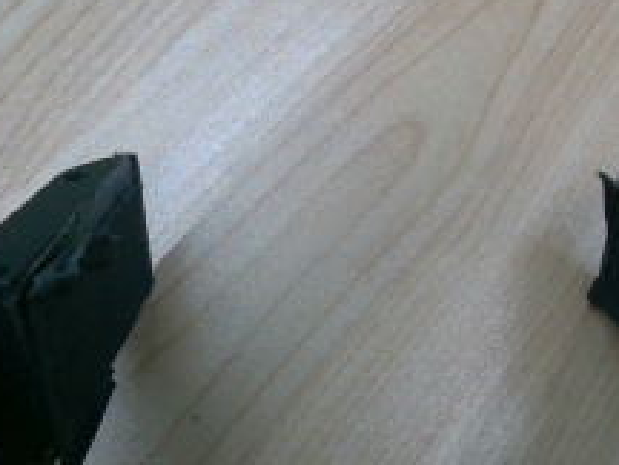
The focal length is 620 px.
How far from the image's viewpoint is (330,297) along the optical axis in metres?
0.101

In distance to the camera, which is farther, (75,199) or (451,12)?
(451,12)

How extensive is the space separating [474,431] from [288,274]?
0.123 ft

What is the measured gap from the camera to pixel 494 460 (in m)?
0.090

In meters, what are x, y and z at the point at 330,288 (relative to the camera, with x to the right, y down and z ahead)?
(0.004, 0.009, 0.101)

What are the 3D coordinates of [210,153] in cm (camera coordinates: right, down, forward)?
(-1.8, -1.4, 11.2)

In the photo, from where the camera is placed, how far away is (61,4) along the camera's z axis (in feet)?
0.415

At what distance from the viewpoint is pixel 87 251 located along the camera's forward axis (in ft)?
0.237

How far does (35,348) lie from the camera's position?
2.53 inches

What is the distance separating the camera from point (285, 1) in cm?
12.5

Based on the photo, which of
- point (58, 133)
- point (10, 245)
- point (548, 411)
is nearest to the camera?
point (10, 245)

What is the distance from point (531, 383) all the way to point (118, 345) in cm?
6.1

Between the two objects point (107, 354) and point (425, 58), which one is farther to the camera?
point (425, 58)

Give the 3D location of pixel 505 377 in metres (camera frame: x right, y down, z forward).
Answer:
(0.030, 0.022, 0.095)

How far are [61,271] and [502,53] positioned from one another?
9.1 cm

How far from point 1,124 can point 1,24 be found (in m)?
0.024

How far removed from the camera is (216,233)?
10.6 centimetres

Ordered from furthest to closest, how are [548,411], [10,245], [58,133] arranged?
[58,133], [548,411], [10,245]

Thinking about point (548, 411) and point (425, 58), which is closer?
point (548, 411)

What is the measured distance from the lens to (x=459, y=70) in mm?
118

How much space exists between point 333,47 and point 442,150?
0.030m

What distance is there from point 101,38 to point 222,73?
0.085 feet

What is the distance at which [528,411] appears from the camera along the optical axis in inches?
3.66
